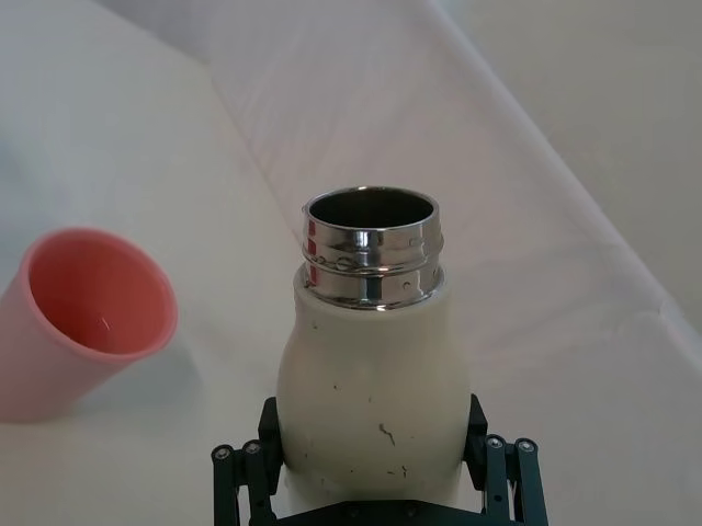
Say the depth of the bottle @ (x=370, y=384). -> Roughly 12.5 centimeters
Can you tell how far the cup @ (x=93, y=317) is from the camera? -> Roughly 22.2 centimeters
The point at (x=567, y=174) is how far from the camera? -> Roughly 41.9 centimeters
Compute the depth of the point at (x=301, y=73) in camera coordinates. -> Roughly 54.3 centimeters
Distance from camera: which is greater, the point at (x=403, y=409) or the point at (x=160, y=169)? -> The point at (x=160, y=169)
Find the depth of the point at (x=663, y=319). -> Roughly 37.5 centimeters
Where along the depth axis is the point at (x=463, y=87), counting from the camera? -> Roughly 45.4 centimeters
